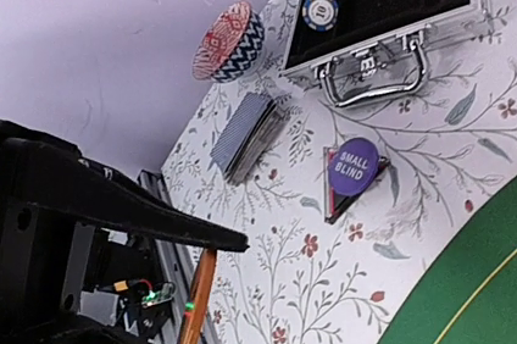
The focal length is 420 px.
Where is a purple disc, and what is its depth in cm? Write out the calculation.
Location: (355, 162)
Edges: (335, 192), (371, 144)
Apparent span = sqrt((371 - 335)^2 + (192 - 144)^2) = 60 px
True span: about 4.5 cm
Depth = focal length * true span / apparent span = 420 * 4.5 / 60 = 31.5 cm
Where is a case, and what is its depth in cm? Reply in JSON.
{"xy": [417, 15], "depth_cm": 25.8}
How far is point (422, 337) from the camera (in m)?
0.22
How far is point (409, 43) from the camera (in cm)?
27.1
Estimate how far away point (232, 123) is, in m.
0.45
